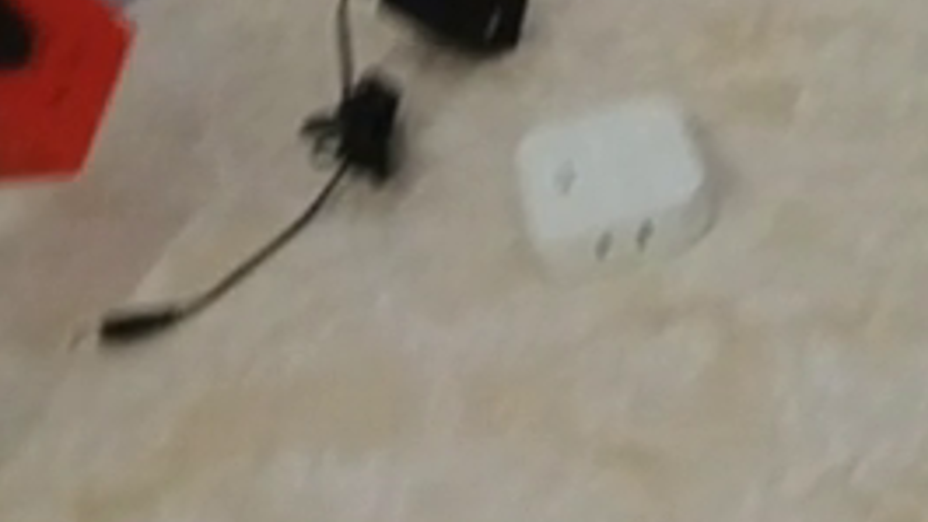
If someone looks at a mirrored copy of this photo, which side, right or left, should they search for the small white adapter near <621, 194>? left
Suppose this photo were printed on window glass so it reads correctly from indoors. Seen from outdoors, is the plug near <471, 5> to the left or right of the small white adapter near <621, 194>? right
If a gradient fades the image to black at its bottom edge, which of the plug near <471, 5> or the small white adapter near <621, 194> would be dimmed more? the small white adapter
